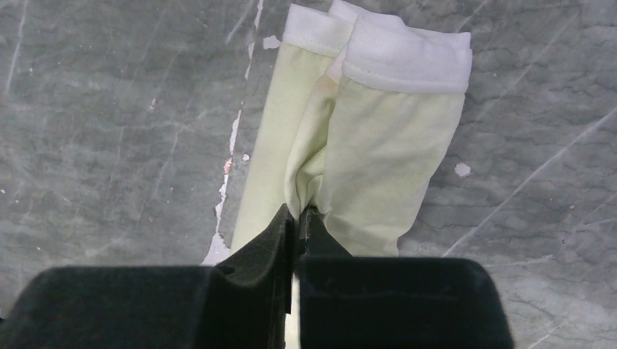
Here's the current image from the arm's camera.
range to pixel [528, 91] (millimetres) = 140
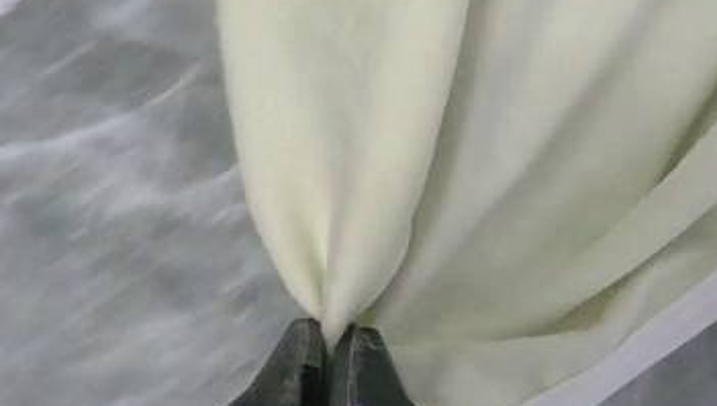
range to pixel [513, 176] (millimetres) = 159
